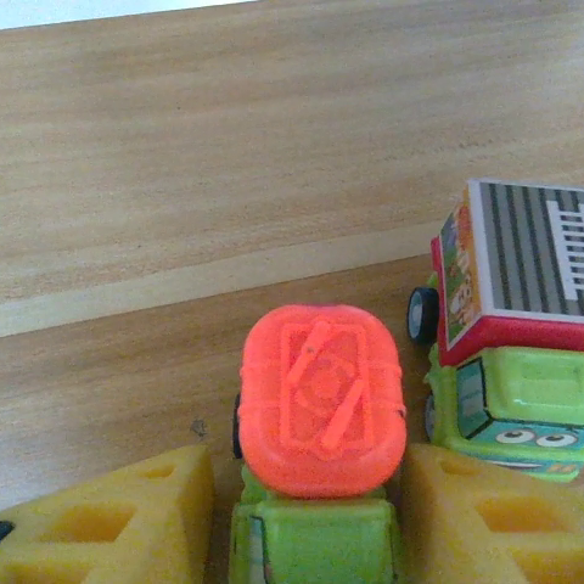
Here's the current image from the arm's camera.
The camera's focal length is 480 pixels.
Distance from the fingertips to the orange-top truck at [320, 414]: 3 cm.
